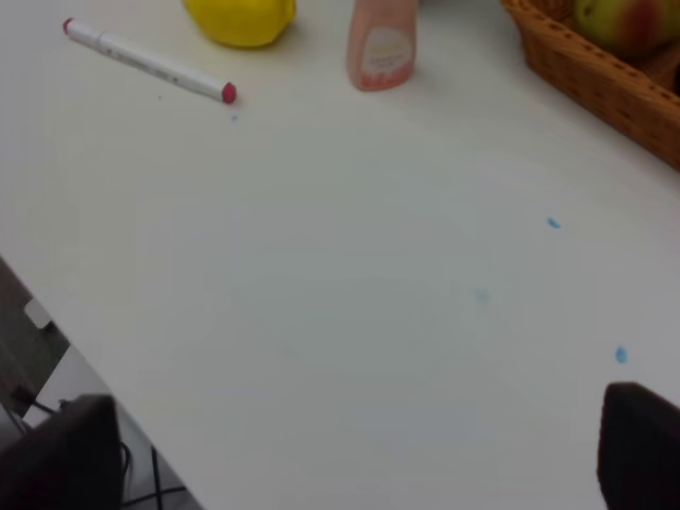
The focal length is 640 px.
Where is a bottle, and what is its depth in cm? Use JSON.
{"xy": [380, 48], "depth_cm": 47.9}
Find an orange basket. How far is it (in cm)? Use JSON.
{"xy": [629, 95], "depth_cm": 45.1}
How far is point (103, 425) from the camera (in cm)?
11.2
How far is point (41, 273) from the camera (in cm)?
40.9
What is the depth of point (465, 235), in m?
0.445
